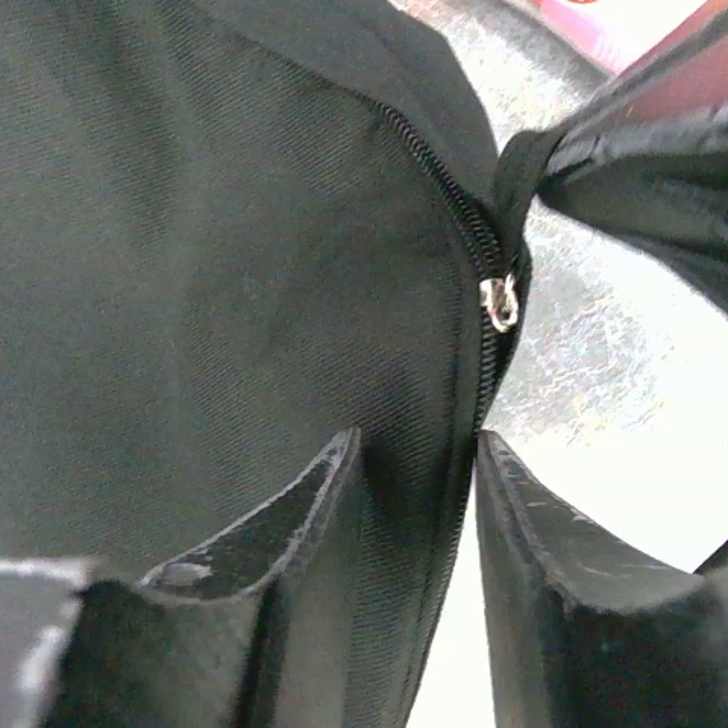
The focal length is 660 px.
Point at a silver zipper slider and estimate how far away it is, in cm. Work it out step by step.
Pixel: (499, 302)
Opposite edges: (495, 278), (504, 332)
Size in the image = sqrt((504 - 495)^2 + (332 - 278)^2) = 55 px
Real size ≈ 1.2 cm
Distance = focal length * real size / size in the image = 660 * 1.2 / 55 = 14.4 cm
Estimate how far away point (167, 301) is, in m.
0.17
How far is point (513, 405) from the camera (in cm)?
21.9
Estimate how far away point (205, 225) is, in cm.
17.4
